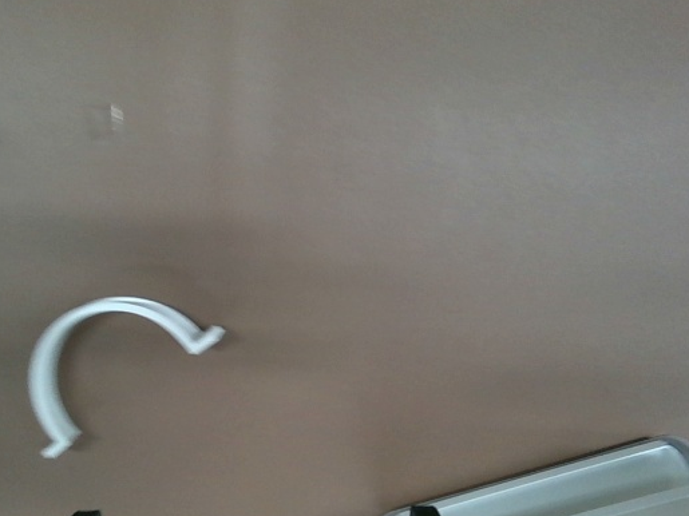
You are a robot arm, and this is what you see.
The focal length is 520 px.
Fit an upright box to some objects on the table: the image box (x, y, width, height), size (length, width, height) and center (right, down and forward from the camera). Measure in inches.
white curved plastic part: [28, 297, 197, 162]; [7.8, 3.7, 0.8]; [-8.3, 3.3, 16.9] in

